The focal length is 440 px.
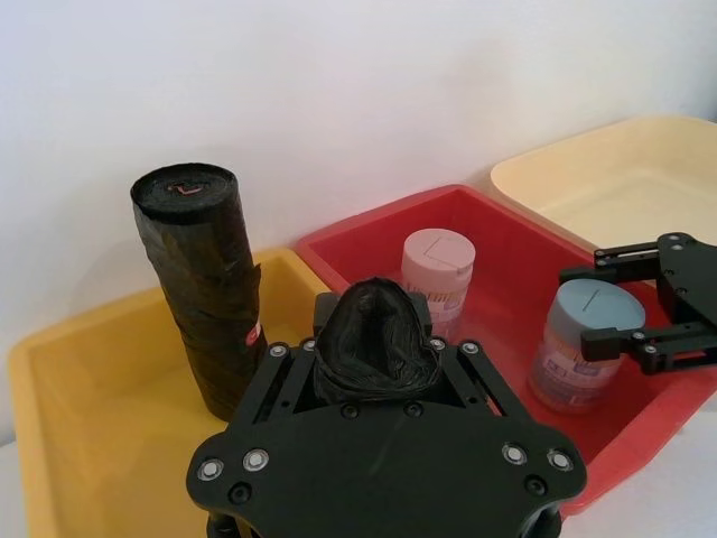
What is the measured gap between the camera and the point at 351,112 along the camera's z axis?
0.31m

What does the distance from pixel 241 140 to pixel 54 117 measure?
9.7 centimetres

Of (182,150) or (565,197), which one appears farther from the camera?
(565,197)

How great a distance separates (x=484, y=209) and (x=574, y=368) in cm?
17.2

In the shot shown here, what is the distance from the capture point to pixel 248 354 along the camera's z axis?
0.25 metres

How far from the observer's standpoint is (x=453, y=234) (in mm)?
330

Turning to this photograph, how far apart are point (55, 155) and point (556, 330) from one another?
300mm

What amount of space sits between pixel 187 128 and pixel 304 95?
0.08 meters

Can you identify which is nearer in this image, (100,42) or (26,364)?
(100,42)

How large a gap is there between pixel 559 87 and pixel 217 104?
0.38 metres

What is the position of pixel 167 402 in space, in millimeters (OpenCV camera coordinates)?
(-126, 88, 291)

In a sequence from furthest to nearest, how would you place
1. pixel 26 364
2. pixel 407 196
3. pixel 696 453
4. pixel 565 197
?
pixel 565 197, pixel 407 196, pixel 696 453, pixel 26 364

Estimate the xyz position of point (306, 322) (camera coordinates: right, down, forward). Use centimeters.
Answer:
(-3.8, 3.8, 32.6)

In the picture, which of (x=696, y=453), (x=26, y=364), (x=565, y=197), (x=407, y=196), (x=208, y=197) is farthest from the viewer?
(x=565, y=197)

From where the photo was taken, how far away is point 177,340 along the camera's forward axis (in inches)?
11.93

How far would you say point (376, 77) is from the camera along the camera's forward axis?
31.2 centimetres

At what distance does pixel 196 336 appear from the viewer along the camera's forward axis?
232 millimetres

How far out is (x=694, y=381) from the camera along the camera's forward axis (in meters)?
0.24

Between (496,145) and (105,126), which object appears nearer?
(105,126)

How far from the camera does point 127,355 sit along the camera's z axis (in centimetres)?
28.7

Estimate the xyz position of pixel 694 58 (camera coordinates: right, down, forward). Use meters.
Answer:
(0.471, -0.296, 0.612)

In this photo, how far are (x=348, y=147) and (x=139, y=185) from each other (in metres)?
0.16

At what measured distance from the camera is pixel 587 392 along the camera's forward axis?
0.28 metres
